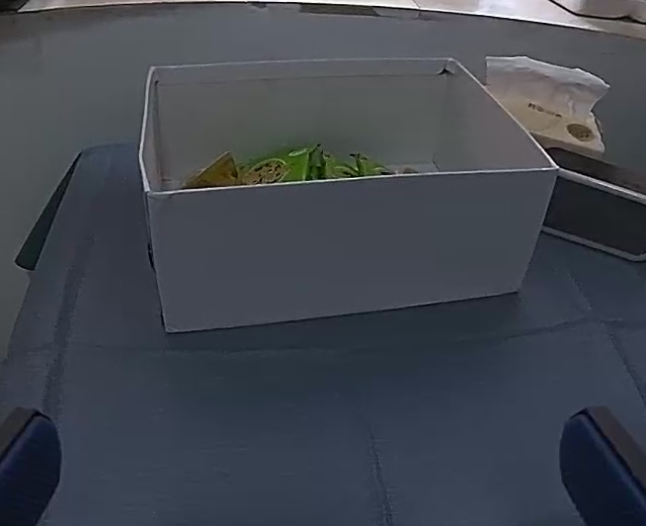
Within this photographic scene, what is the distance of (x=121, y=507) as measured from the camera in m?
0.319

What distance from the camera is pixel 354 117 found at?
566 mm

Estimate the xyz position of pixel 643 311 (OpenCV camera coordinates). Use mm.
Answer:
(277, 45, 474)

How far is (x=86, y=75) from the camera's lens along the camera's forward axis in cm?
66.6

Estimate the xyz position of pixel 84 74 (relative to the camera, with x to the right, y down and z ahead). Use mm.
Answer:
(-286, -224, 665)

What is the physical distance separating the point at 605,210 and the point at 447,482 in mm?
302

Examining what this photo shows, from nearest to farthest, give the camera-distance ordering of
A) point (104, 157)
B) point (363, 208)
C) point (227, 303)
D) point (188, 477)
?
point (188, 477) < point (363, 208) < point (227, 303) < point (104, 157)

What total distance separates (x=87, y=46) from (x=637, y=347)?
0.653 m

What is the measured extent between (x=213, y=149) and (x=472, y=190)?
26.0 cm

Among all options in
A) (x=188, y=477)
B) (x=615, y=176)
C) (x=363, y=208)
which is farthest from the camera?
(x=615, y=176)

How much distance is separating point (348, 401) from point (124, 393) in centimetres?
14.8

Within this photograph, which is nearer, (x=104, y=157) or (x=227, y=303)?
(x=227, y=303)

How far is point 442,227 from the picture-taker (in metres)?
0.411

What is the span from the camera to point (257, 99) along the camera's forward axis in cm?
53.2

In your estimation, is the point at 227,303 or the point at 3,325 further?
the point at 3,325

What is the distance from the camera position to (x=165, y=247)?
14.65 inches

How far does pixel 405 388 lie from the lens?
403mm

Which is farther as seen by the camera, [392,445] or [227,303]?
[227,303]

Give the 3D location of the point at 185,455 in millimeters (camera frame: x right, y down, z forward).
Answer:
(-83, 118, 352)

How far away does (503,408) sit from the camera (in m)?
0.394

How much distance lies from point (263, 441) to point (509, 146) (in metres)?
0.298

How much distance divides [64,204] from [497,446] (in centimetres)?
43.0

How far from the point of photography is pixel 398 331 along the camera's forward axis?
0.443 metres
